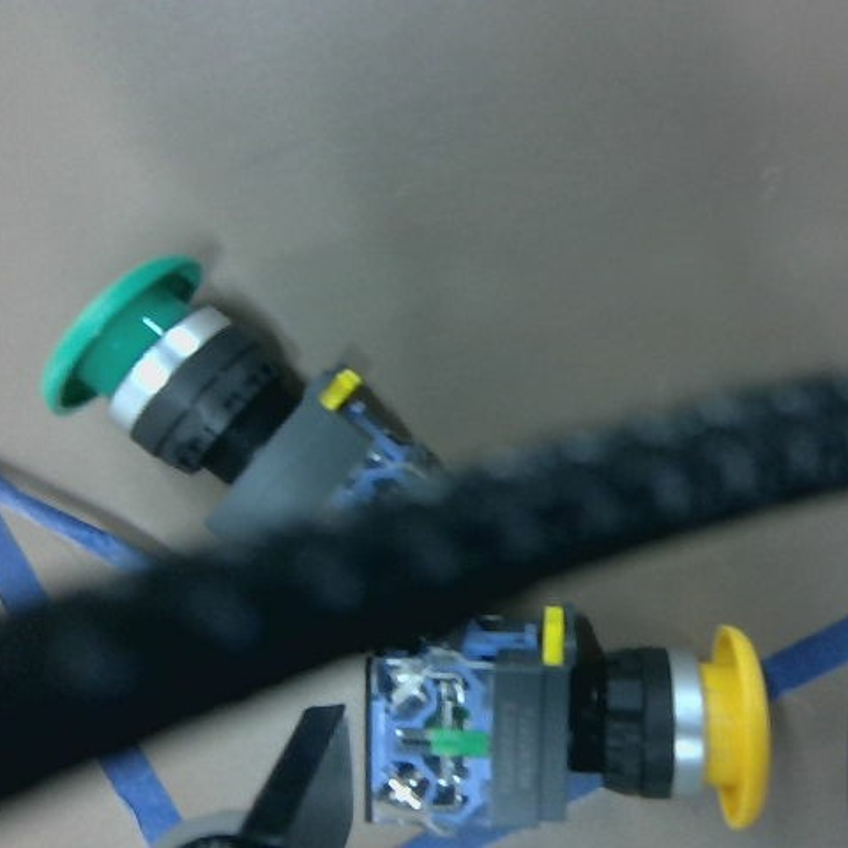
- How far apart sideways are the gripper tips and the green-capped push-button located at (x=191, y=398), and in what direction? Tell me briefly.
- Probably 3.0 inches left.
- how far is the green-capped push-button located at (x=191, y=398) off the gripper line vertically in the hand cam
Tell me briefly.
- Should be 2.5 inches up.
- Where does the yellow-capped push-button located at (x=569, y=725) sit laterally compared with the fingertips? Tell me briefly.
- About 0.2 inches left.
